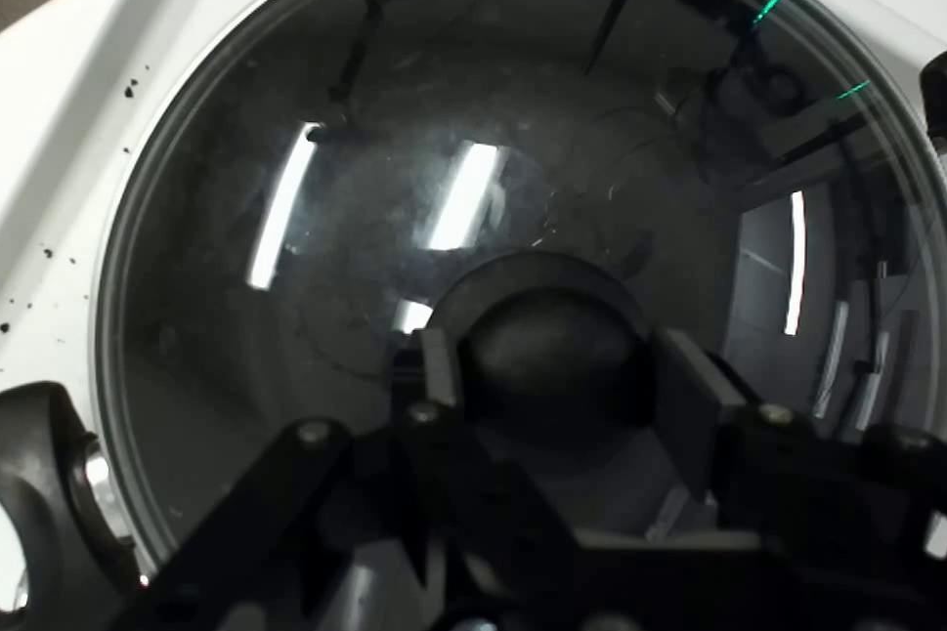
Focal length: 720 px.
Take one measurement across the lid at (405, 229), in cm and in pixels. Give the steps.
Actual size: about 24.8 cm
Edges: (101, 277), (929, 149)
Apparent size = sqrt((929 - 101)^2 + (277 - 149)^2) = 838 px
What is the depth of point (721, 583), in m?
0.091
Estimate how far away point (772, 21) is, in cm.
22.0
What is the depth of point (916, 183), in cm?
21.1
